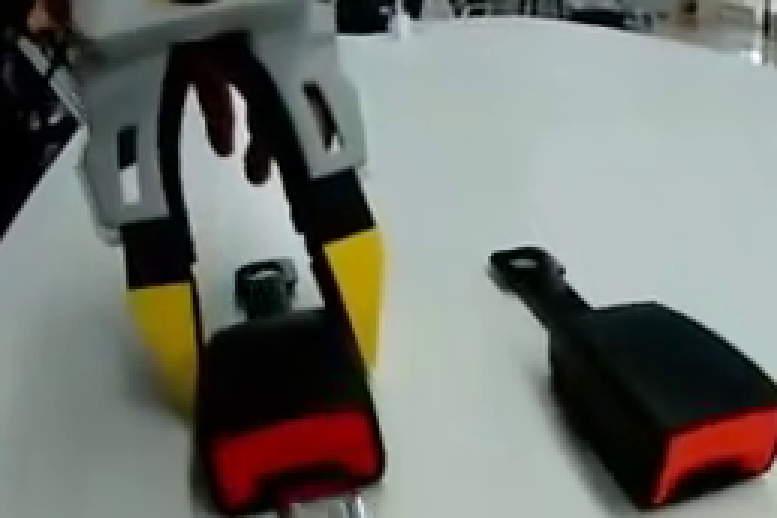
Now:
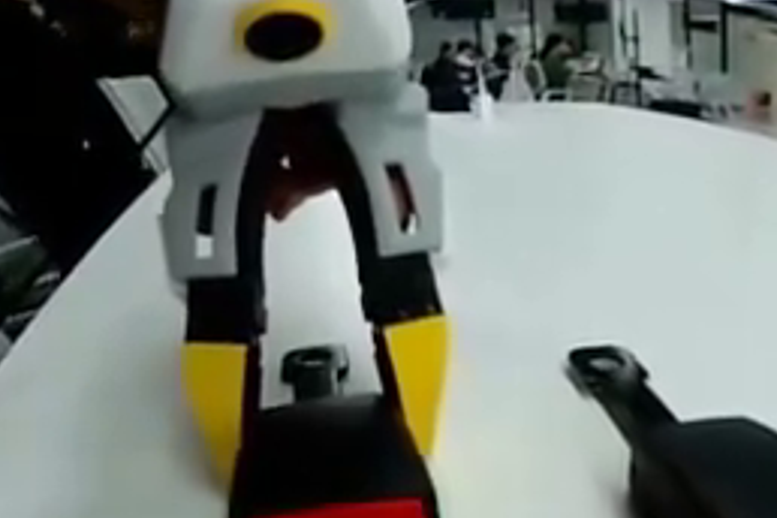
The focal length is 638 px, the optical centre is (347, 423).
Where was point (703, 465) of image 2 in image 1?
[616, 347]
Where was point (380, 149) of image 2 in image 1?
[296, 72]
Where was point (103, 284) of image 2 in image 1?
[40, 238]
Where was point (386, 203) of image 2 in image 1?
[309, 124]
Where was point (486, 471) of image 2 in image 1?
[419, 367]
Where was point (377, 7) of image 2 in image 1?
out of view
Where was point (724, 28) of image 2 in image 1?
out of view
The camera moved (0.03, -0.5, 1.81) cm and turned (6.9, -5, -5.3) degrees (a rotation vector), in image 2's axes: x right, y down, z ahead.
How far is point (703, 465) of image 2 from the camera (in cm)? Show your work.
Match in image 1: (616, 347)
Lens distortion: too large to triangulate
Depth ≈ 14.4 cm
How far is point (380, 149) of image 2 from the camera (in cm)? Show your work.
Match in image 1: (296, 72)
Lens distortion: too large to triangulate
Depth ≈ 19.6 cm
